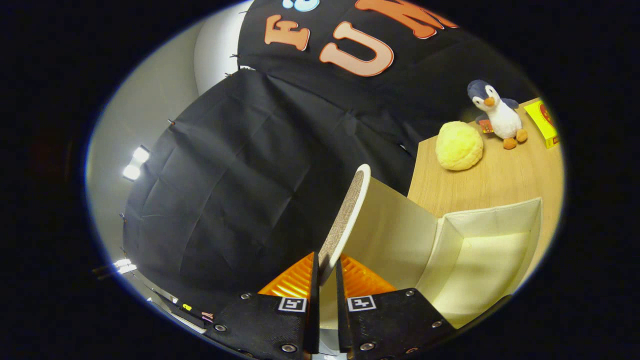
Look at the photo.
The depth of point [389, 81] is 22.7 inches.
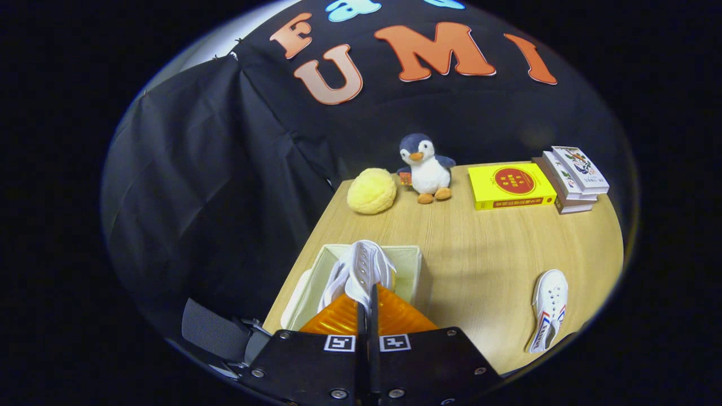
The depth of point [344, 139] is 34.3 inches.
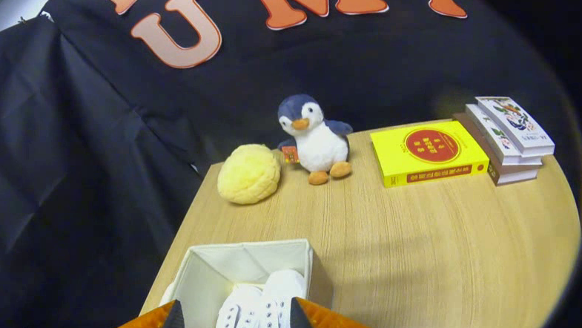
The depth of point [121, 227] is 30.7 inches.
